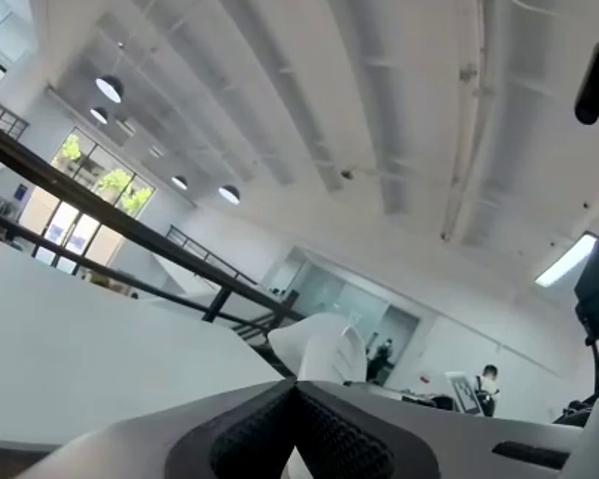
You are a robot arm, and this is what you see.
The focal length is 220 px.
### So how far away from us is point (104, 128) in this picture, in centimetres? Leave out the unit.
497.6

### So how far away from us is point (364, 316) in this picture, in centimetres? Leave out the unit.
599.1

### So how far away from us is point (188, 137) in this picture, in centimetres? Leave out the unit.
604.4

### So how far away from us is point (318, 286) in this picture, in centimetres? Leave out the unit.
690.6

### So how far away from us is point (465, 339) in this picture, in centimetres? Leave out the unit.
312.5

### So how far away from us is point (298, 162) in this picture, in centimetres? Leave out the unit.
551.3

